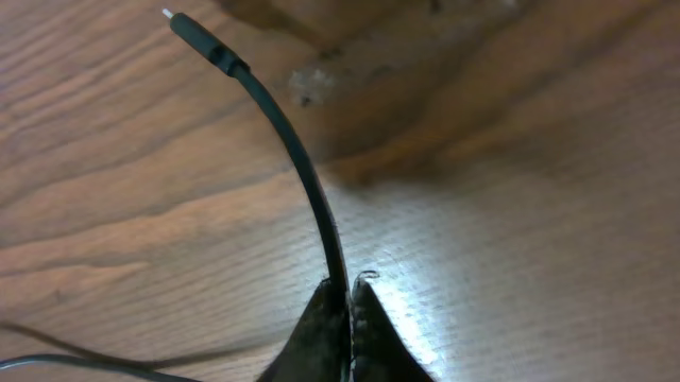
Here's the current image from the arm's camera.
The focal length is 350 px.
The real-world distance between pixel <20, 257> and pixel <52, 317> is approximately 35mm.
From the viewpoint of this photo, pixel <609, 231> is 122mm away.
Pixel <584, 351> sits 133mm from the camera.
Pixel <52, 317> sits 175mm from the camera.
